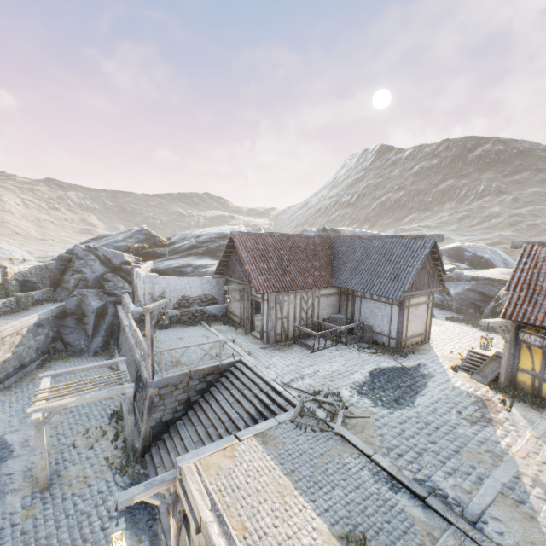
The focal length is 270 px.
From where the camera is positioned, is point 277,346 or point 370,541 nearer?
point 370,541

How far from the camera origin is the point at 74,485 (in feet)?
32.4

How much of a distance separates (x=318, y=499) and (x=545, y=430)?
787cm

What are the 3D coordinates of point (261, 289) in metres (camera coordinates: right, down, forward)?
(-0.59, 0.85, 13.88)

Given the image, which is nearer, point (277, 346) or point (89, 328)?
point (277, 346)

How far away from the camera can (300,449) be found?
7.57 m

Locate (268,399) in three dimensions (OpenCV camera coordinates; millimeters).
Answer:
(-178, 4818, 10383)

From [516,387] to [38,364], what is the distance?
26.4 m

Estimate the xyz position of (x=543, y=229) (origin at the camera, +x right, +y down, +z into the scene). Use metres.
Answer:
(53.13, -8.65, 53.72)

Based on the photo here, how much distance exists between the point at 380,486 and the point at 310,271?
441 inches

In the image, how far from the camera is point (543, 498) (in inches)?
246

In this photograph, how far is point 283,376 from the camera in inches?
450

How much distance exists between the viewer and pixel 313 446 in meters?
7.67

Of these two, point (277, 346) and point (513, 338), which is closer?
point (513, 338)

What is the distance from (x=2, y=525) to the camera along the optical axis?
8.45m

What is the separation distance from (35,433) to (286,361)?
9485 mm

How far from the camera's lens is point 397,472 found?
6785mm

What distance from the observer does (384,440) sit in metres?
7.93

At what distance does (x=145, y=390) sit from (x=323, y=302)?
10.3 m

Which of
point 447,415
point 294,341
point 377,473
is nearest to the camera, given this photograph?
point 377,473

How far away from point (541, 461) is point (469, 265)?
28.7 meters

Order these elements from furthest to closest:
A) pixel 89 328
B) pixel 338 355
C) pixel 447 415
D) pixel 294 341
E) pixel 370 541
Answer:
pixel 89 328 > pixel 294 341 > pixel 338 355 > pixel 447 415 > pixel 370 541

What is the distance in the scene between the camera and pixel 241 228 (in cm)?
3678
